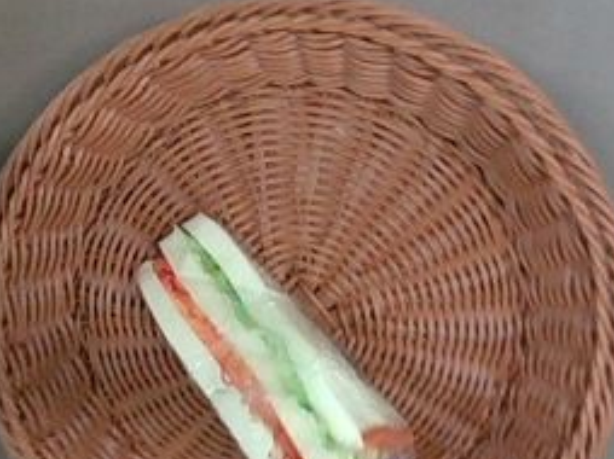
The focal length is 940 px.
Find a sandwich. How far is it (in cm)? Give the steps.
Position in the image: (271, 373)
Endpoints: (213, 405), (319, 330)
Span in the image = √((319 − 213)² + (405 − 330)²) = 130 px
Actual span ≈ 5.5 cm
Distance = focal length × actual span / span in the image = 940 × 5.5 / 130 = 39.8 cm
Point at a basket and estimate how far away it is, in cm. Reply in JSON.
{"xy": [68, 124], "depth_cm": 39.7}
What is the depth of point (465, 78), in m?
0.38
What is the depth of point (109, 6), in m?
0.43
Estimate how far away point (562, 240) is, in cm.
40.9
